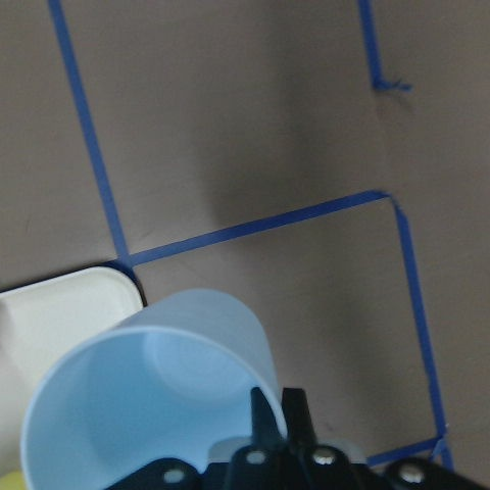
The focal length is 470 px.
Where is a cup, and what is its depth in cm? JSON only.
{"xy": [155, 388], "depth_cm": 20.4}
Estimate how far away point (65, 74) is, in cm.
39.0
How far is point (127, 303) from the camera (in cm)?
41.1
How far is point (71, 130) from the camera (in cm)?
39.6
